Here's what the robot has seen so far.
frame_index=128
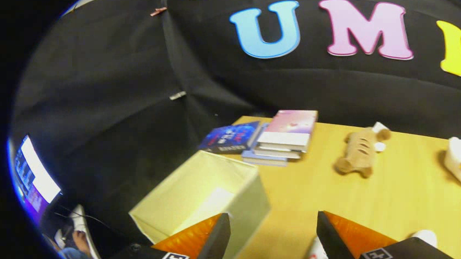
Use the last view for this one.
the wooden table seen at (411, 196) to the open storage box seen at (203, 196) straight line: 61.0 centimeters
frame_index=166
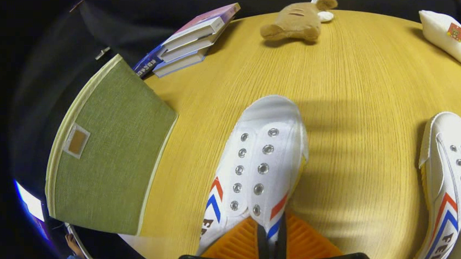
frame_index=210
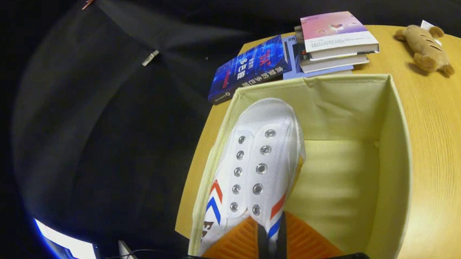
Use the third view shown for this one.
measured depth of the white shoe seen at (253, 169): 13.5 centimeters
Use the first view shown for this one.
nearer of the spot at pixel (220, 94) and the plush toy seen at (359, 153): The plush toy seen at (359, 153)
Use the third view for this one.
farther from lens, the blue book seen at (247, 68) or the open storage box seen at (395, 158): The blue book
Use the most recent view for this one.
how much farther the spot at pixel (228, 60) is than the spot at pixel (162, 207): 13.0 centimeters
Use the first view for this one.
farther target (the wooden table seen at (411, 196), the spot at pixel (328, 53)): The spot at pixel (328, 53)
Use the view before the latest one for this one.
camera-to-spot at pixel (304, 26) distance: 28.3 centimeters
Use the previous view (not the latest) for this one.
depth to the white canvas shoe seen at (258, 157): 13.9 centimeters
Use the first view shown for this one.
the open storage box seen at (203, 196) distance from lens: 51.9 centimeters
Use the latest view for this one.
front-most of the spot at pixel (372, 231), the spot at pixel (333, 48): The spot at pixel (372, 231)
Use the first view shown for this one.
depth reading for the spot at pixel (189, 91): 119.3 centimeters
